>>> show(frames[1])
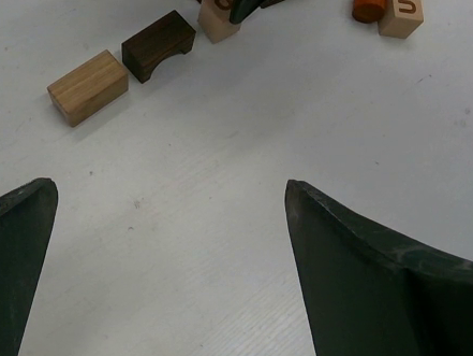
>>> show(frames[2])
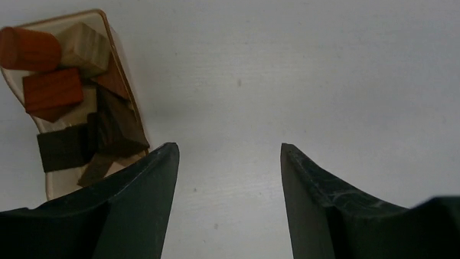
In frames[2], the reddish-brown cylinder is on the left.
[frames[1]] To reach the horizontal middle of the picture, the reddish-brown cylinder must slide left.
